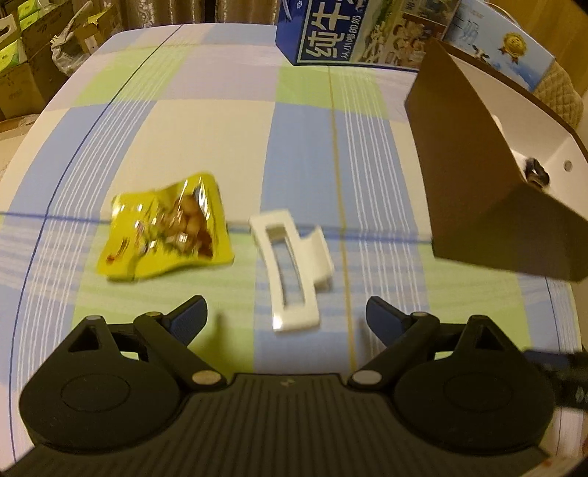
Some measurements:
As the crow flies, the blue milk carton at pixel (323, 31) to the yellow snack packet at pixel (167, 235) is 13.0 inches.
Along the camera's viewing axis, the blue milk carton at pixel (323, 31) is 11.8 inches out.
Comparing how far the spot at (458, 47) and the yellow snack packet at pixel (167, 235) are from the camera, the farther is the spot at (458, 47).
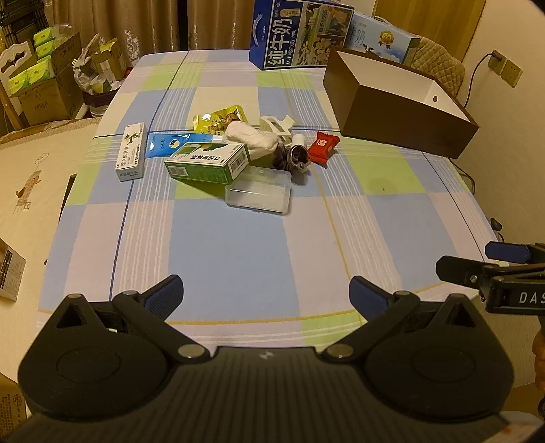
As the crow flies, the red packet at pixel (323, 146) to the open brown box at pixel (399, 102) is 7.2 inches.
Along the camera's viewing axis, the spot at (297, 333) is 10.4 inches out.
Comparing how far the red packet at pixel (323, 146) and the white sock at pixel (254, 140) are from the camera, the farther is the red packet.
